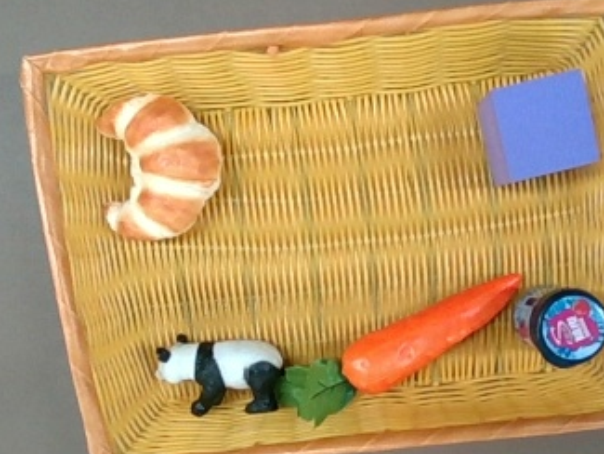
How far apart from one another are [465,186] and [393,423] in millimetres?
178

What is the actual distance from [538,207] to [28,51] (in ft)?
1.266

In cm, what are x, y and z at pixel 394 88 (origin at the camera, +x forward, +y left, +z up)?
(52.5, -6.8, 9.9)

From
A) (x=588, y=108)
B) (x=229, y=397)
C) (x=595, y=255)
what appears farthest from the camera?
(x=229, y=397)

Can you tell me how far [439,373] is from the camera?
1.701 ft

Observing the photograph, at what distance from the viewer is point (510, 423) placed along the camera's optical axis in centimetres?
46.9

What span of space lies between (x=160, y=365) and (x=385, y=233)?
0.620 feet

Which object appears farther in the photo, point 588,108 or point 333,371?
point 333,371

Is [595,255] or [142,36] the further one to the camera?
[142,36]

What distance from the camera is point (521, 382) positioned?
507mm

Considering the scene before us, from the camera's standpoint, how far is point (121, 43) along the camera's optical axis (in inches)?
21.66

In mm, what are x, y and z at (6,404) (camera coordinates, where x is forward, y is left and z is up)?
(556, 219, -133)

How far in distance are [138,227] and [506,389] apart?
286 mm

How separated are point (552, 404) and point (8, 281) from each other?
0.408 meters

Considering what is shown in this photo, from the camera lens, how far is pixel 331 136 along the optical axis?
532 mm

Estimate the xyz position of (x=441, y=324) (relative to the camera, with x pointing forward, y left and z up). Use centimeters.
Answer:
(49.4, -9.8, -6.8)

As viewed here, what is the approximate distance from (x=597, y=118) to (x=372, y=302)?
205 mm

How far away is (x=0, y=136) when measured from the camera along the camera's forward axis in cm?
55.8

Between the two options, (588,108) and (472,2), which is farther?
(472,2)

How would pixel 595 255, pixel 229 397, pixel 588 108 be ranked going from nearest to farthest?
pixel 588 108, pixel 595 255, pixel 229 397

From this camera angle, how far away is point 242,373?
0.514m

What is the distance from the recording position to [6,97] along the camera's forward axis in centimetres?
55.8

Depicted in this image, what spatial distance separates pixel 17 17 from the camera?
0.557 m
